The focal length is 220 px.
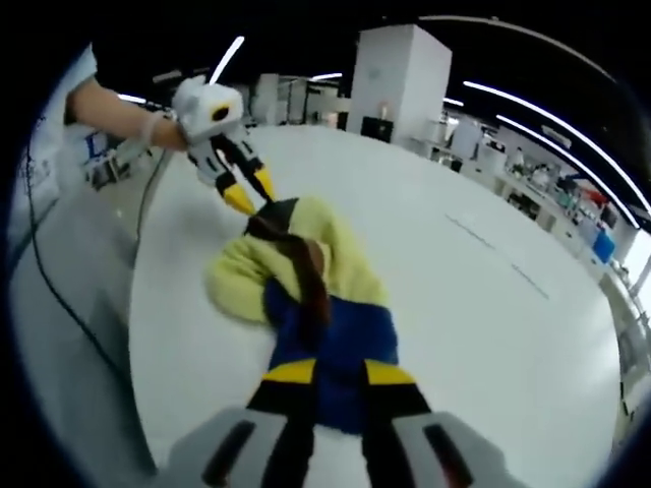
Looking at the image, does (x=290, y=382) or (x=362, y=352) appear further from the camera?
(x=362, y=352)

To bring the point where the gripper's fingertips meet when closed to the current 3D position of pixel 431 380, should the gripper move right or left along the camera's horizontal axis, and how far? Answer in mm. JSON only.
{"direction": "right", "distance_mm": 73}

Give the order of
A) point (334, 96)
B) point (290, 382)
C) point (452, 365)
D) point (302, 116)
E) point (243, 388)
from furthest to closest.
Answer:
point (302, 116), point (334, 96), point (452, 365), point (243, 388), point (290, 382)

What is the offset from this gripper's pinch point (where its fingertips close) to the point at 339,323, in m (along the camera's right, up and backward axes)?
(-0.009, 0.010, -0.022)

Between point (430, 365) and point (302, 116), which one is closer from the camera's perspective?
point (430, 365)

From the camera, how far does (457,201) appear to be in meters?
0.503

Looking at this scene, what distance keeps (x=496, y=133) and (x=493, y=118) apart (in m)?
0.430

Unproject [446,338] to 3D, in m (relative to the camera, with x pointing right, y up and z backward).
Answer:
(0.112, -0.078, -0.188)

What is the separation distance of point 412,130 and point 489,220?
2.582 metres

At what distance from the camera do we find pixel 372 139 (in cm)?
112.7

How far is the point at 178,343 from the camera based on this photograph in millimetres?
153

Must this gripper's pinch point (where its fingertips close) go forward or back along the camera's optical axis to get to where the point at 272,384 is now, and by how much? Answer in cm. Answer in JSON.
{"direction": "back", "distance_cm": 4.5}

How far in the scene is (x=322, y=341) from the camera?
0.140 meters

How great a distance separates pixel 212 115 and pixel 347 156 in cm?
58.4

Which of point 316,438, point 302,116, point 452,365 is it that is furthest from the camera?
point 302,116

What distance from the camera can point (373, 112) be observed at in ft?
7.870

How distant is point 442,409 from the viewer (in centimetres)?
13.2

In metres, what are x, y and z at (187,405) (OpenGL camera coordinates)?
(-0.120, -0.117, -0.113)

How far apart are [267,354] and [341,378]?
7.2cm

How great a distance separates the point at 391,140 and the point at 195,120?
2726 mm

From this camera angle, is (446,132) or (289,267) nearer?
(289,267)

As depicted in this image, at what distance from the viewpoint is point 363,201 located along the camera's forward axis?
397mm

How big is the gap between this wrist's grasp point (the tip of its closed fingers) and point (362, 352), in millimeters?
12

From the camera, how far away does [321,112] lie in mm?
4542

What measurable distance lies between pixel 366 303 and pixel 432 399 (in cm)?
10.4

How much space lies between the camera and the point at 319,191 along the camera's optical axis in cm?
41.1

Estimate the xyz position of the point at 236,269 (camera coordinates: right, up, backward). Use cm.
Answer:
(-9.8, -0.9, -19.6)
